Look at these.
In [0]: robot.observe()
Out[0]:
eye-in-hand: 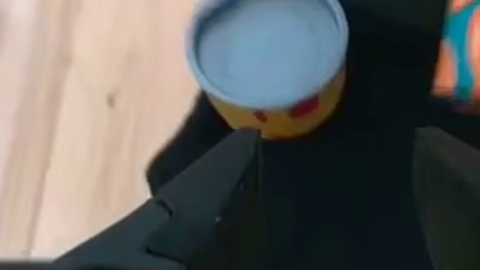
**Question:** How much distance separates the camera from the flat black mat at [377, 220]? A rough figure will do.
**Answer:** 8 inches

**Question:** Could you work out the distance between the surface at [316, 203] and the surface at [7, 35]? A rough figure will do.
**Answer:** 8 inches

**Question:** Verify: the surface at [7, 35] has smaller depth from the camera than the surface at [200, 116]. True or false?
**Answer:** False

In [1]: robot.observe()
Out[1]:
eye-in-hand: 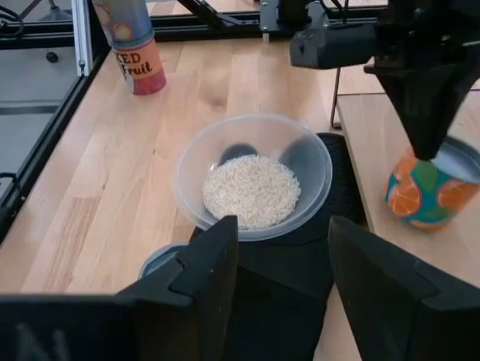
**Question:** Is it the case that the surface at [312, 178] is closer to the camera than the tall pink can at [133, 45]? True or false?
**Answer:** True

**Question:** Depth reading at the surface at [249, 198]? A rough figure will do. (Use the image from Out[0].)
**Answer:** 4 inches

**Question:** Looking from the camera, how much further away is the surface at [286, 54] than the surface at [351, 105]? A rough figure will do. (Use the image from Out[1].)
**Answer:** 7 inches

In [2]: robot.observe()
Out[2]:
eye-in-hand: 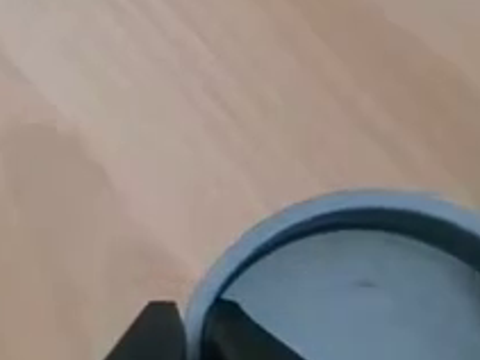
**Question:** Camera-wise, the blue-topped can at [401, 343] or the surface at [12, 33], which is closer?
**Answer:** The blue-topped can at [401, 343]

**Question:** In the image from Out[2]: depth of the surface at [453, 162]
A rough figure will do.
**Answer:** 7 inches

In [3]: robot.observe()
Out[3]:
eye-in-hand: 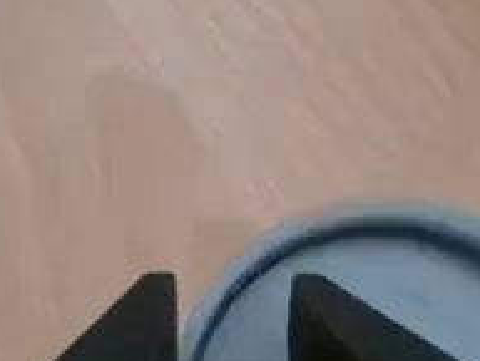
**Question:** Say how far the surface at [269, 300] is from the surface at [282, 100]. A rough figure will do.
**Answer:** 3 inches

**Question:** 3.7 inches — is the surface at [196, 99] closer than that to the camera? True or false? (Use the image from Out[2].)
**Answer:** False

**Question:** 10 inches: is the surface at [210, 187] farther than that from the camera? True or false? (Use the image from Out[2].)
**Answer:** False

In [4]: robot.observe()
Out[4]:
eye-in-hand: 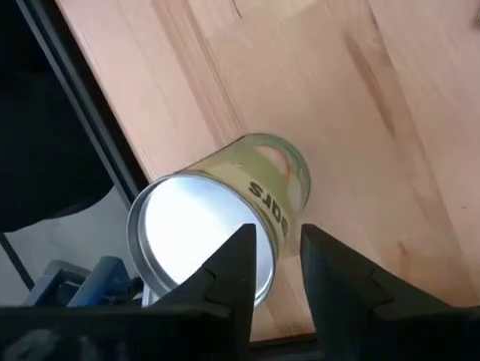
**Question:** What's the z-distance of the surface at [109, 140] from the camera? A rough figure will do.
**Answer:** 10 inches

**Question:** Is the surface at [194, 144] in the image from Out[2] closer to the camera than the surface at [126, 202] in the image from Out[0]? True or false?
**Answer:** True

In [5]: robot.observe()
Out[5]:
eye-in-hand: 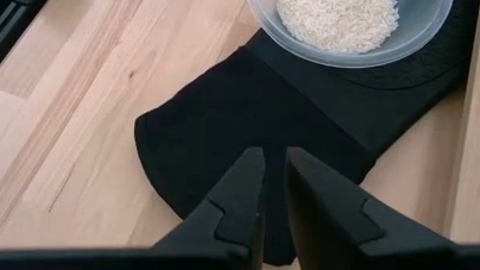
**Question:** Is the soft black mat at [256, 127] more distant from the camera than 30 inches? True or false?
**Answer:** False

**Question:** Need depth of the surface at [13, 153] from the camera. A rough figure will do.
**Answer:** 13 inches

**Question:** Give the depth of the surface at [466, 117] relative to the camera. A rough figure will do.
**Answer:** 10 inches

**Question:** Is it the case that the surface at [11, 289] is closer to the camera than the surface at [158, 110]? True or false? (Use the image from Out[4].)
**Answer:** False

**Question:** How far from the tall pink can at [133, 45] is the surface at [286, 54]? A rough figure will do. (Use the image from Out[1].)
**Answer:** 10 inches

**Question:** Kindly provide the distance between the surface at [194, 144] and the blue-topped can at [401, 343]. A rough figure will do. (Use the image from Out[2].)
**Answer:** 4 inches

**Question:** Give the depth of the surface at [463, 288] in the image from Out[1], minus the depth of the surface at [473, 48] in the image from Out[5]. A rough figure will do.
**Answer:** -9 inches

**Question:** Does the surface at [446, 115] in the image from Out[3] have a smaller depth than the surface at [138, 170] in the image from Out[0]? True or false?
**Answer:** True

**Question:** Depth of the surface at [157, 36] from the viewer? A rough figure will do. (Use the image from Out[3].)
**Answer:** 8 inches

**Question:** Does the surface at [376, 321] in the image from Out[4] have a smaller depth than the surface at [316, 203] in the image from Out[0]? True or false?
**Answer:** True

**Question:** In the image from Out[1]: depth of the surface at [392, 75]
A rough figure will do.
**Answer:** 8 inches

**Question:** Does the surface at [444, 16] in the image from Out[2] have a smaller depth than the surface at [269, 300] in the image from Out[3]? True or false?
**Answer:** False

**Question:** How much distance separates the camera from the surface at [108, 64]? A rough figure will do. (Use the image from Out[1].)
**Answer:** 24 inches

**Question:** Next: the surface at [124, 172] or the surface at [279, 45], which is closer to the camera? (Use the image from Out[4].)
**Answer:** The surface at [279, 45]

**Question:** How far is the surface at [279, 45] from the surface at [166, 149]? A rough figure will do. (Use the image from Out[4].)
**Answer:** 4 inches

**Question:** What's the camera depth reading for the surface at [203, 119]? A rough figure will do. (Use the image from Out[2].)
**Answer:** 8 inches

